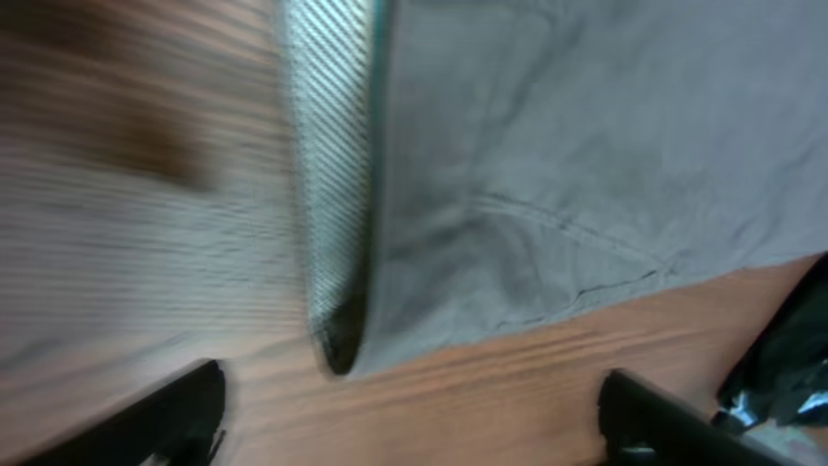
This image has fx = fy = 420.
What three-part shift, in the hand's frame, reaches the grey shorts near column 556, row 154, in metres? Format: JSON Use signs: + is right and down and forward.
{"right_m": 0.054, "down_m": -0.029, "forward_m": 0.086}
